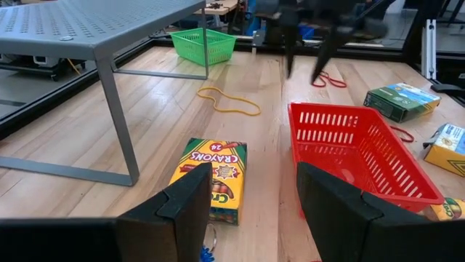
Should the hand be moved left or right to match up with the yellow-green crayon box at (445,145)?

It's right for the yellow-green crayon box at (445,145).

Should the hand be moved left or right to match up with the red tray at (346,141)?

It's right for the red tray at (346,141).

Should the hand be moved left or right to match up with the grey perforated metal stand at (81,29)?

It's left for the grey perforated metal stand at (81,29).

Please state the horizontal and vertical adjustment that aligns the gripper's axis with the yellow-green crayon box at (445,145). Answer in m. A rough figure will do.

The alignment correction needed for the yellow-green crayon box at (445,145) in the gripper's frame is 0.25 m right and 0.06 m down.

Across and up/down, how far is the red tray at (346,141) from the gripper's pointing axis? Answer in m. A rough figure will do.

The in-plane displacement from the gripper axis to the red tray at (346,141) amounts to 0.14 m right and 0.07 m down.

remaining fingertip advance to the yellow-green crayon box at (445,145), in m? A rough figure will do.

0.17 m or so.

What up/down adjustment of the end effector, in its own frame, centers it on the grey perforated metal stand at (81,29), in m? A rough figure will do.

The up/down offset of the grey perforated metal stand at (81,29) from the tool axis, in gripper coordinates, is 0.07 m up.

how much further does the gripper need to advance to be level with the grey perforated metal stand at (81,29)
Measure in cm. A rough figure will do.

Close to 14 cm.

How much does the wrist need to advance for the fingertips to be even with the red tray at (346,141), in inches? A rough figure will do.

Looks like 8 in.

